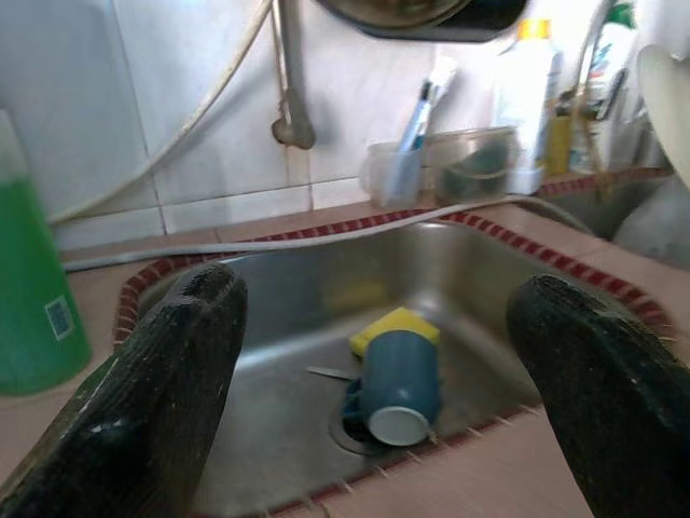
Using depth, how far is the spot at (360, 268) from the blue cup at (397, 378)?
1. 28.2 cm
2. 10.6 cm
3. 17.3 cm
3. 17.3 cm
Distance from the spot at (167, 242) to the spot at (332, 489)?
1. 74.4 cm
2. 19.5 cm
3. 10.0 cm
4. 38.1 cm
4. 38.1 cm
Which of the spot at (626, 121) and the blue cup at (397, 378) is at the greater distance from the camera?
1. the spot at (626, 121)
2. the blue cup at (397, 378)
1. the spot at (626, 121)
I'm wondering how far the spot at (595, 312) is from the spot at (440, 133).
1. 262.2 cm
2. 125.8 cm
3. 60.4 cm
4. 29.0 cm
3. 60.4 cm
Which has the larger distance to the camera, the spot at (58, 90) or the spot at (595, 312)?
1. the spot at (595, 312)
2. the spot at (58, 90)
2. the spot at (58, 90)
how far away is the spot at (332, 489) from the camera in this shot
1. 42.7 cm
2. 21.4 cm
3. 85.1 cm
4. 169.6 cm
2. 21.4 cm
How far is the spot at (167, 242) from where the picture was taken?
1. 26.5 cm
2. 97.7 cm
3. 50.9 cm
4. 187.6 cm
3. 50.9 cm
